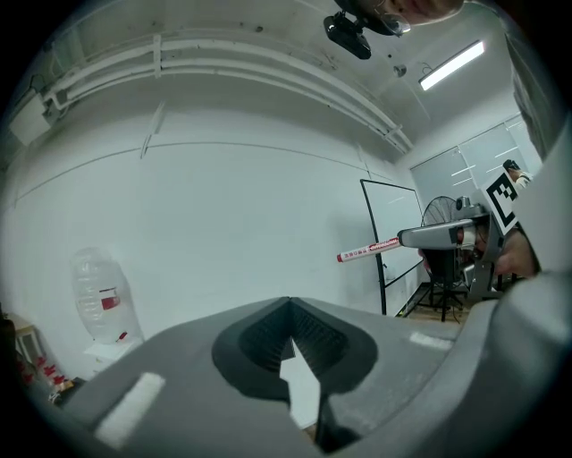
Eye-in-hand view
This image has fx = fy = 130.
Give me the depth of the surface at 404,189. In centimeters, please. 124.9 cm
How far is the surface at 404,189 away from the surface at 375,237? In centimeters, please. 94.1 cm
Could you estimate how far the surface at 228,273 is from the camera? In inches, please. 29.6 in
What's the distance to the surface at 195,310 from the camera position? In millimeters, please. 619 mm
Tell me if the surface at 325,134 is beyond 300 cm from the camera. no
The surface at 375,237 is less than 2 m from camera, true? yes
